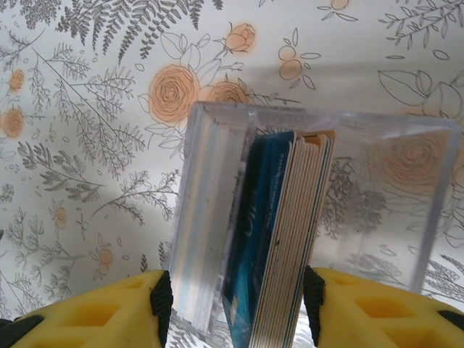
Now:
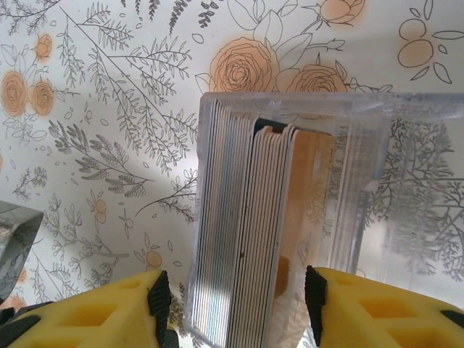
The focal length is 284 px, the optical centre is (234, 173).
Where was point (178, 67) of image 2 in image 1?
[125, 90]
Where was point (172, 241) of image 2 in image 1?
[121, 238]
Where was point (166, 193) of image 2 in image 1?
[116, 195]
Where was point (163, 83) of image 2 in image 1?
[113, 104]
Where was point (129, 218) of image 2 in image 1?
[85, 221]
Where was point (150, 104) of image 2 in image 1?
[103, 121]
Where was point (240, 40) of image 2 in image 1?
[170, 66]
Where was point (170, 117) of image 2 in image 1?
[119, 130]
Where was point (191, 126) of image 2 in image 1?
[135, 137]
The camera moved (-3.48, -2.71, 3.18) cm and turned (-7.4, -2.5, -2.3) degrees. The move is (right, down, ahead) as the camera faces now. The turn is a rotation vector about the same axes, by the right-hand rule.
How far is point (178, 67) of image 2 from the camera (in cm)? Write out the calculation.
In image 1: (125, 90)
Lens distortion: small
With the camera's turn undone = (125, 90) rotated by (7.4, 2.5, 2.3) degrees = (138, 46)
Shift in x = 138 - 178 = -40 px
Pixels from centre = 138 - 234 = -96 px
Depth = (focal length * move right - pixels from centre * move ahead) / shift = (284 * (-3.48) - (-96) * 3.18) / (-40) = (-988.32 - (-305.28)) / (-40) = -683.04 / (-40) = 17.1 cm
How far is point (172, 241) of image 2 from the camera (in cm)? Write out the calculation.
In image 1: (121, 238)
Lens distortion: small
With the camera's turn undone = (121, 238) rotated by (7.4, 2.5, 2.3) degrees = (135, 195)
Shift in y = 195 - 241 = -46 px
Pixels from centre = 195 - 173 = 22 px
Depth = (focal length * move down - pixels from centre * move ahead) / shift = (284 * (-2.71) - 22 * 3.18) / (-46) = (-769.64 - 69.96) / (-46) = -839.6 / (-46) = 18.3 cm
